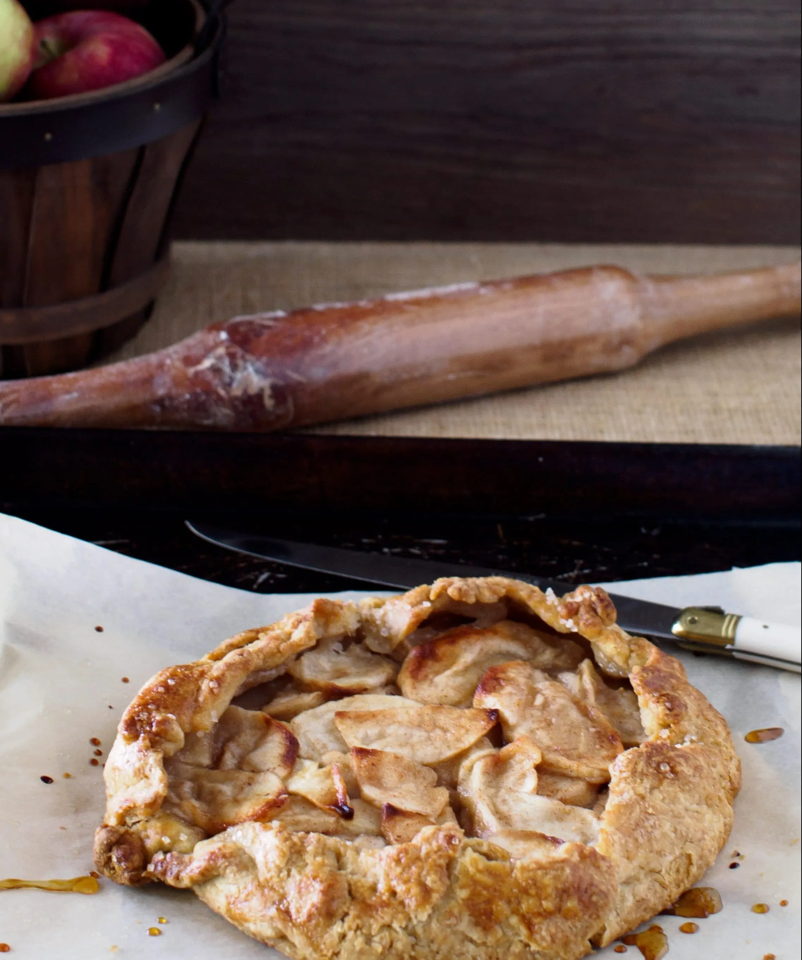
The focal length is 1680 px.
- the brass bolster on knife/the sticky syrup drop at column 696, row 903 farther from lens: brass bolster on knife
- the caramelized apple slice at column 473, row 659 distance from lens (mm): 619
- the spot at column 293, row 507 depth beyond the spot at column 64, row 632 (mm): 102
- est. distance the sticky syrup drop at column 696, row 903 to the caramelized apple slice at column 473, row 659 (mm): 118
- the spot at column 239, row 652 or the spot at column 497, row 415 in front: spot at column 239, row 652
- 3D distance between the brass bolster on knife at column 706, row 626 and the spot at column 293, row 507 (mm): 194
